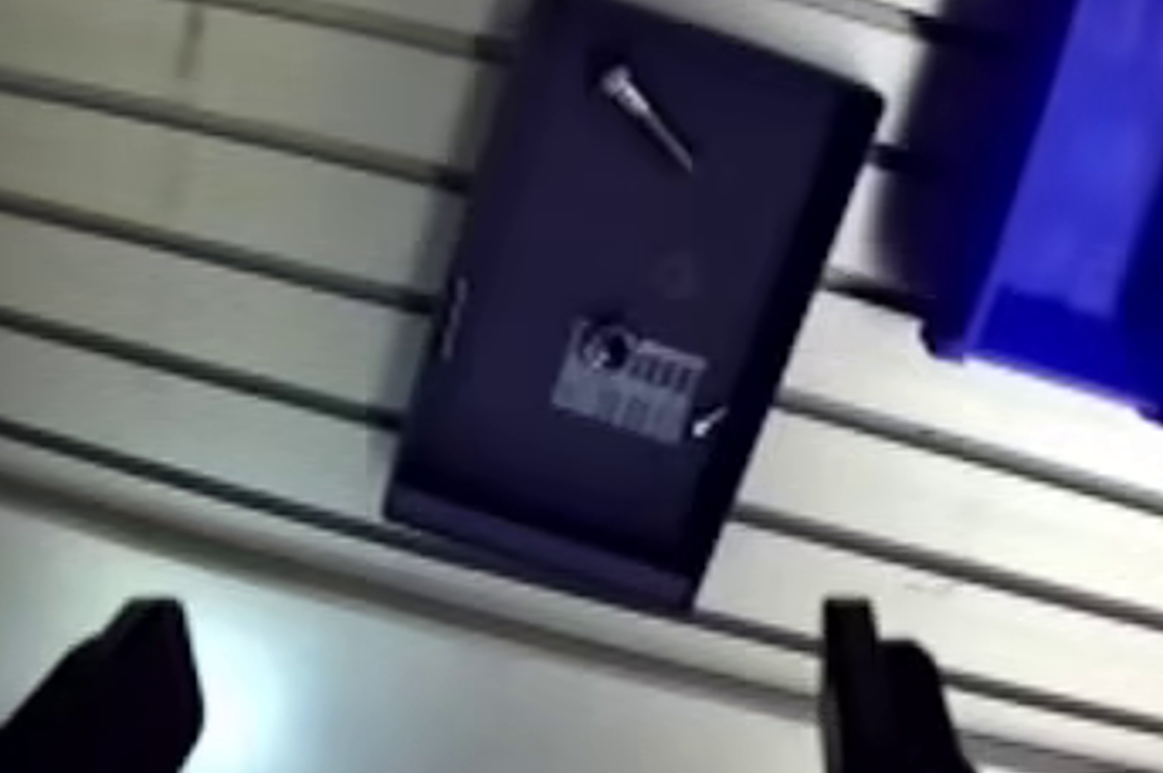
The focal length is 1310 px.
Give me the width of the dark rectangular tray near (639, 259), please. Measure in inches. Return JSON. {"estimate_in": 5.0}
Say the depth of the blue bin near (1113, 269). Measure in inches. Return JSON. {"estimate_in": 18.8}
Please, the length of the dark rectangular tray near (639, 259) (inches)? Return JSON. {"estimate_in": 8.1}
